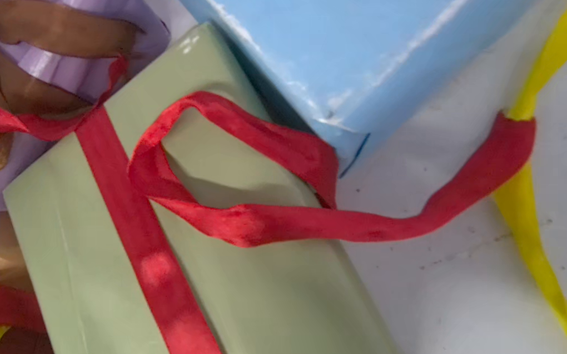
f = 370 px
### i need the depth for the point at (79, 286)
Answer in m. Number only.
0.152

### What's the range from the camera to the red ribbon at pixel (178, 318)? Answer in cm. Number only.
14.1

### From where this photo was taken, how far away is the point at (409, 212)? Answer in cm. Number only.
19.6

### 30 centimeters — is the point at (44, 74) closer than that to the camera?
Yes

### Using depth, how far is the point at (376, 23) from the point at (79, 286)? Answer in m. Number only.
0.153

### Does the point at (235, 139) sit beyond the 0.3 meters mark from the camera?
No

